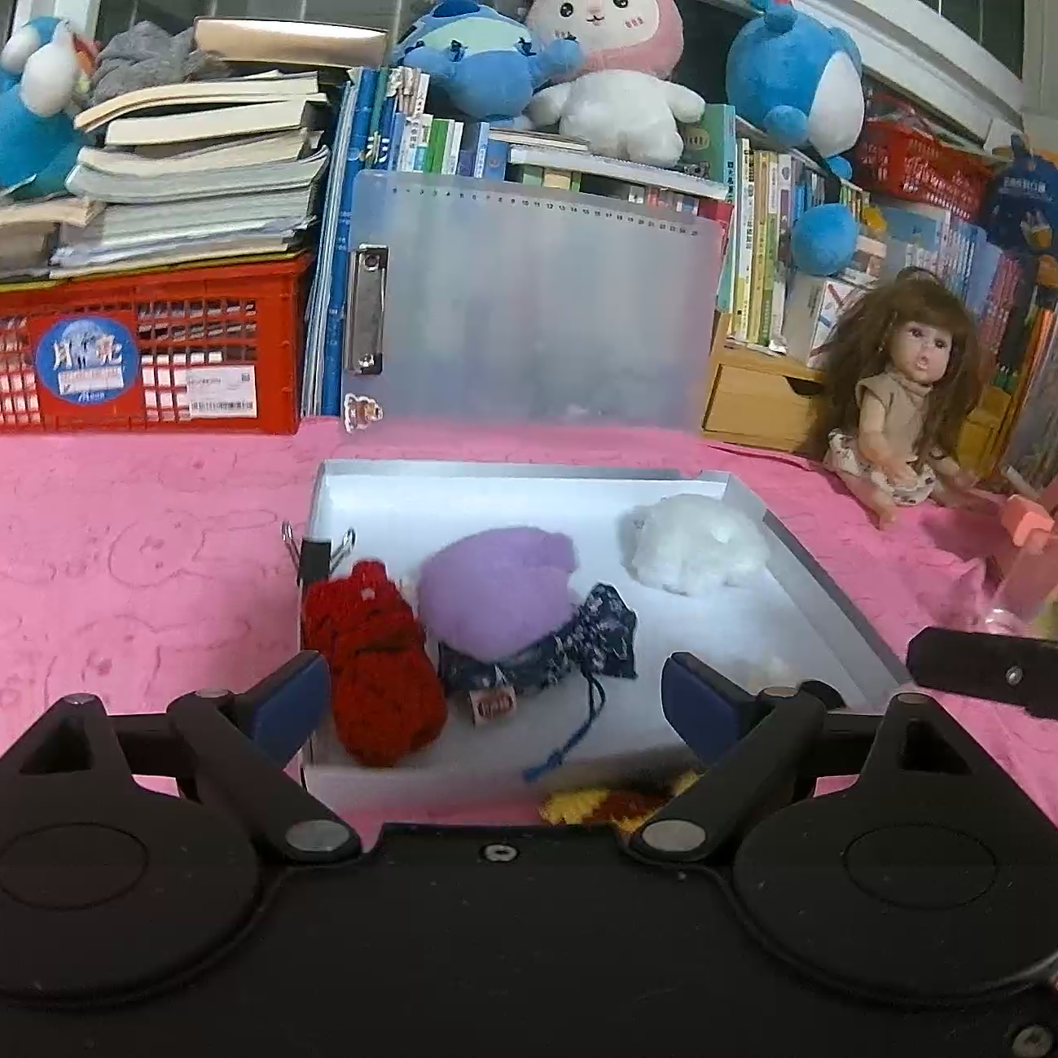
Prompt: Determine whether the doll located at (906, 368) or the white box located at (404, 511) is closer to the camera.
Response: The white box

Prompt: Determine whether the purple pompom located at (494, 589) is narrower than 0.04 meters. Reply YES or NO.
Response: NO

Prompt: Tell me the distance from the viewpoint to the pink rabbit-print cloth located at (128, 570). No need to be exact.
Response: 31 centimeters

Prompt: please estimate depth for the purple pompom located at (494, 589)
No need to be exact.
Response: 25 centimeters

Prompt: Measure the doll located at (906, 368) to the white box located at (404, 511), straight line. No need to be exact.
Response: 49 centimeters

